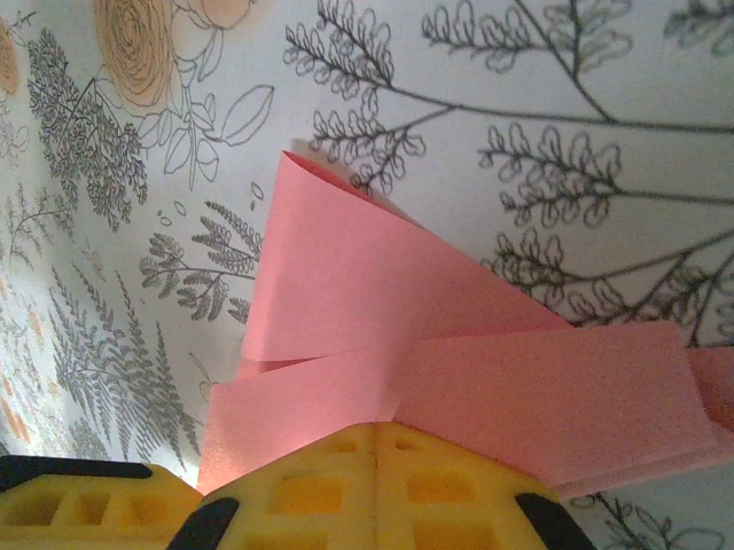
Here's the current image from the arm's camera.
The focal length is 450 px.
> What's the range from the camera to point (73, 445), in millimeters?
274
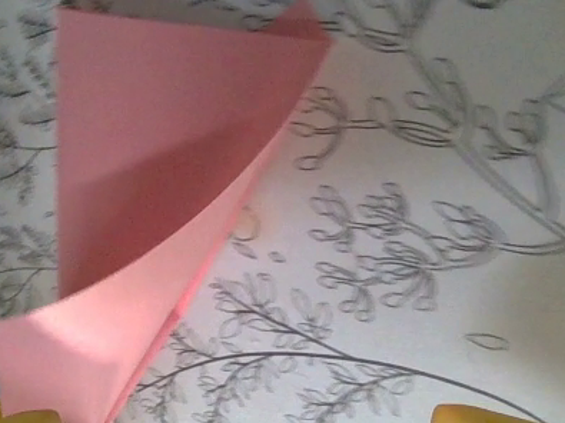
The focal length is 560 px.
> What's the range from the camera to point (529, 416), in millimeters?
108
